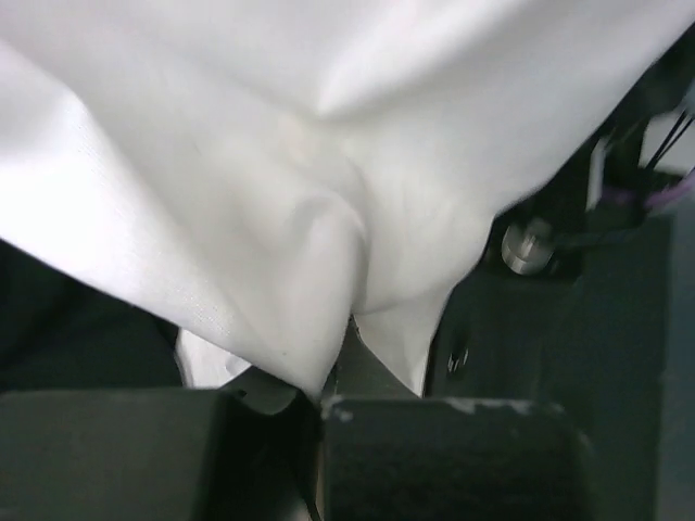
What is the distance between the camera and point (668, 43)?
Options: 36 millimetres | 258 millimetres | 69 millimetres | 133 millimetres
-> 133 millimetres
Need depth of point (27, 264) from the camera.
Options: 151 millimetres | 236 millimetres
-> 236 millimetres
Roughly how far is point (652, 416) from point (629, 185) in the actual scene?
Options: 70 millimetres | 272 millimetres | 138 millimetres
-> 138 millimetres
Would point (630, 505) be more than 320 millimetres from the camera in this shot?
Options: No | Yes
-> No
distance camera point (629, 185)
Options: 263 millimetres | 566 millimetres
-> 263 millimetres
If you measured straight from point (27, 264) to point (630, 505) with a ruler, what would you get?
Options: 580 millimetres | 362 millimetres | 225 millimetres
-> 362 millimetres
